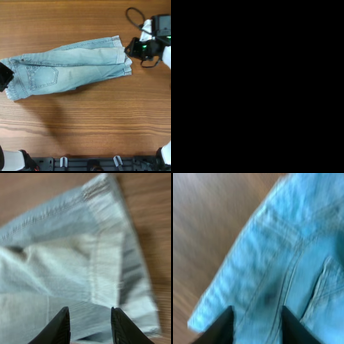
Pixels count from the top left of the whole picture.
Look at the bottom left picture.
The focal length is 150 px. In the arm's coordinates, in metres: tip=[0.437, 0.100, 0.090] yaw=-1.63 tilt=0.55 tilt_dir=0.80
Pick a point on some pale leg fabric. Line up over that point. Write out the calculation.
Pale leg fabric: at (52, 268)
Where the gripper would land: (128, 282)
Offset right in the image ≈ -0.105 m
Offset up in the image ≈ 0.011 m
Image right, in the arm's axes = (cos(yaw), sin(yaw)) = (cos(-1.63), sin(-1.63)) = (-0.059, -0.998)
Image up, in the arm's axes = (-sin(yaw), cos(yaw)) = (0.998, -0.059)
Move = offset right · image right + offset up · image up = -0.105 · (-0.059, -0.998) + 0.011 · (0.998, -0.059) = (0.017, 0.104) m
New position = tip + move = (0.437, 0.100) + (0.017, 0.104) = (0.454, 0.204) m
Length of the move = √(0.017² + 0.104²) = 0.105 m
Already lined up (within 0.02 m)? 0.105 ≥ 0.02, so no
